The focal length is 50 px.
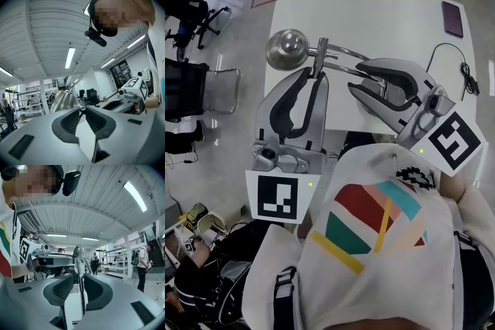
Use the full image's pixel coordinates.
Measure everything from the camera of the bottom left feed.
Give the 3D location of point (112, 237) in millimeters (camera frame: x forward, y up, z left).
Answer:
(3516, 801, -2399)

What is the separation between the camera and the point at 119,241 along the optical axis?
3.90 m

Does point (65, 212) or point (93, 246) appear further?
point (93, 246)

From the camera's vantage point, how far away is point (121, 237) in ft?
9.31

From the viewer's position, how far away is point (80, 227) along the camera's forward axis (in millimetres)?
2715

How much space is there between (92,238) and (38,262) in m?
3.19

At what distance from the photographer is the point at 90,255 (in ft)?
15.12

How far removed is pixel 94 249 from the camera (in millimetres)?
4712

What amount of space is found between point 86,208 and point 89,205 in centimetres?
17.4

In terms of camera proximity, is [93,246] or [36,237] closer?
[36,237]

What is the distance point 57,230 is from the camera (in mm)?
2815

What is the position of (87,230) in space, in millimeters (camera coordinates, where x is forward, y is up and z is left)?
(2945, 1070, -338)

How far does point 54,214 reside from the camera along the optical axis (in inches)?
65.46

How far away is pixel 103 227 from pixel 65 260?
3059mm

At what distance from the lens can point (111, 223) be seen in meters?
2.29

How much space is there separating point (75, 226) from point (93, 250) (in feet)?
9.70

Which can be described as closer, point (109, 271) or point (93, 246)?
point (109, 271)

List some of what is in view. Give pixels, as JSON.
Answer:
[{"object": "backpack", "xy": [134, 258]}]
